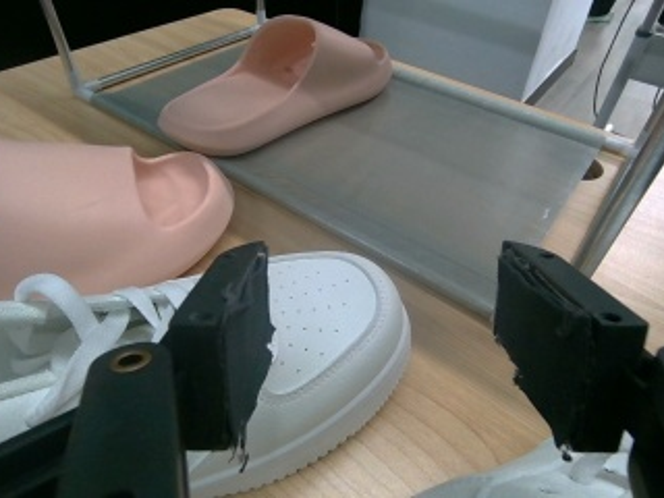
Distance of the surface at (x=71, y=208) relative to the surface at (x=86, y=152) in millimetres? 49
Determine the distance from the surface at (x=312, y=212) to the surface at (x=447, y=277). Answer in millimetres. 107
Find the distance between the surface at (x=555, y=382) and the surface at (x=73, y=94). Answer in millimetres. 522
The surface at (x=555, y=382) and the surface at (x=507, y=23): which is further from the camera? surface at (x=507, y=23)
